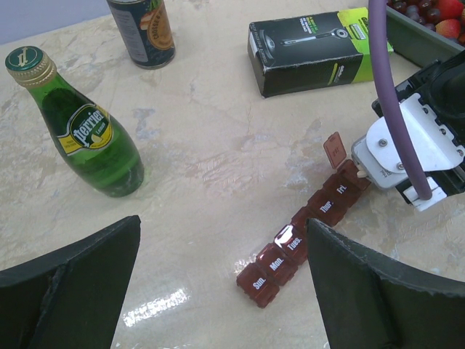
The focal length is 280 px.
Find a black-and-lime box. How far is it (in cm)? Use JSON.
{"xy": [315, 51], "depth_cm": 38.3}
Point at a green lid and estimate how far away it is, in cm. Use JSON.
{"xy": [25, 57], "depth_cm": 19.6}
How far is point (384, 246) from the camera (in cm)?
31.8
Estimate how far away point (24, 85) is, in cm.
20.3
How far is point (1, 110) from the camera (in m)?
0.41
